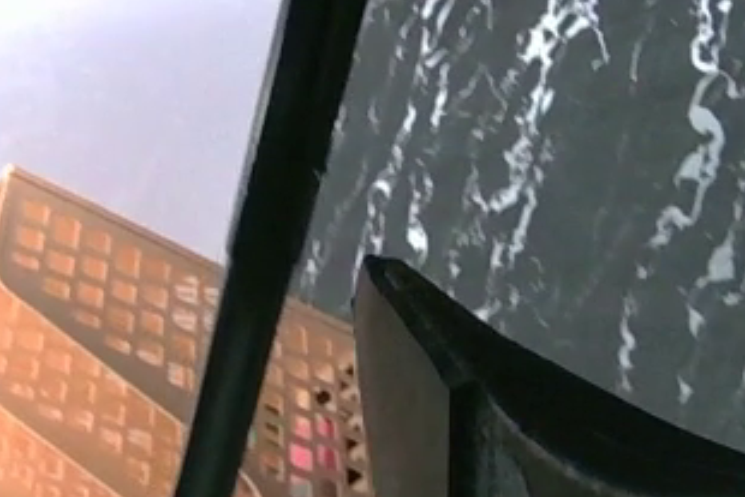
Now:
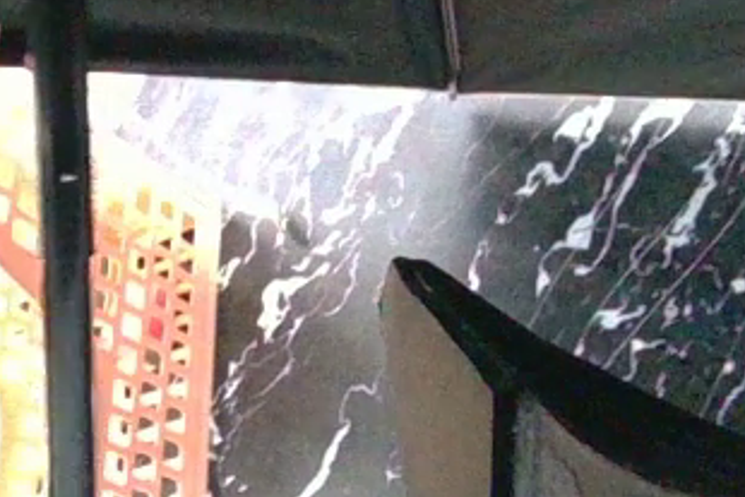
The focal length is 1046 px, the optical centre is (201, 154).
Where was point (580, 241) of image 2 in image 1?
[723, 271]
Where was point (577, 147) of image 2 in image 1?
[700, 185]
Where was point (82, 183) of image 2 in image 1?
moved
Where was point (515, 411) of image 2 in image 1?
on the gripper
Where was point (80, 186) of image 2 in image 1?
moved
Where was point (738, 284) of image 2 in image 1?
out of view
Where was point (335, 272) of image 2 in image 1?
hidden
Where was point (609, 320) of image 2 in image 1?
out of view
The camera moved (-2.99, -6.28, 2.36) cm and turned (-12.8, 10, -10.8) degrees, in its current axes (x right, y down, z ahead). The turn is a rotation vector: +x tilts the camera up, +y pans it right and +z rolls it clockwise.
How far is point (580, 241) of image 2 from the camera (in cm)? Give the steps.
Same point in image 1: (723, 271)
Lens distortion: small
Corrected for the turn = (723, 271) rotated by (12.8, -10, 10.8) degrees = (501, 110)
Disparity in y = 110 - 241 = -131 px
Pixels from centre = 110 - 154 = -44 px
Depth = (focal length * move down - pixels from centre * move ahead) / disparity = (1046 * (-6.28) - (-44) * 2.36) / (-131) = (-6568.88 - (-103.84)) / (-131) = -6465.04 / (-131) = 49.4 cm
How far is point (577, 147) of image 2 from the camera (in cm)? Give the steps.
Same point in image 1: (700, 185)
Lens distortion: small
Corrected for the turn = (700, 185) rotated by (12.8, -10, 10.8) degrees = (503, 27)
Disparity in y = 27 - 147 = -120 px
Pixels from centre = 27 - 154 = -127 px
Depth = (focal length * move down - pixels from centre * move ahead) / disparity = (1046 * (-6.28) - (-127) * 2.36) / (-120) = (-6568.88 - (-299.72)) / (-120) = -6269.16 / (-120) = 52.2 cm
